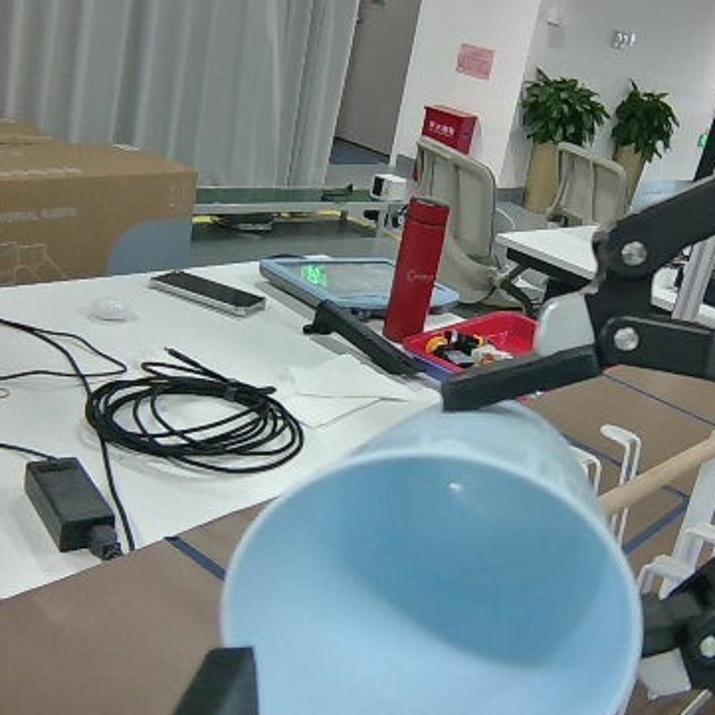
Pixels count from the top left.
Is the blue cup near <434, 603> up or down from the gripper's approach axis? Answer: down
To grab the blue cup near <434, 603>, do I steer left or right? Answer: left
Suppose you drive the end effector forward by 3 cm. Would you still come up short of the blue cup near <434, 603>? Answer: yes
